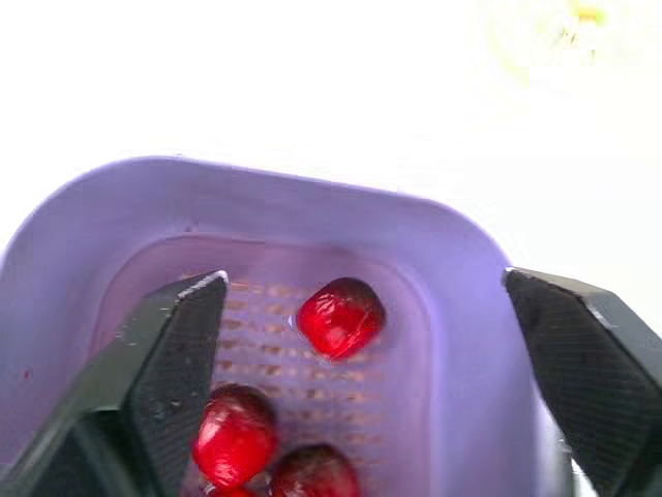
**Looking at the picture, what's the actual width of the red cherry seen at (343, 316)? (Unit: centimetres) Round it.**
Side to side, the width of the red cherry seen at (343, 316) is about 3 cm.

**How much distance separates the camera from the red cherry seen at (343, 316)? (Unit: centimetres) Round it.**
The z-distance from the camera to the red cherry seen at (343, 316) is 15 cm.

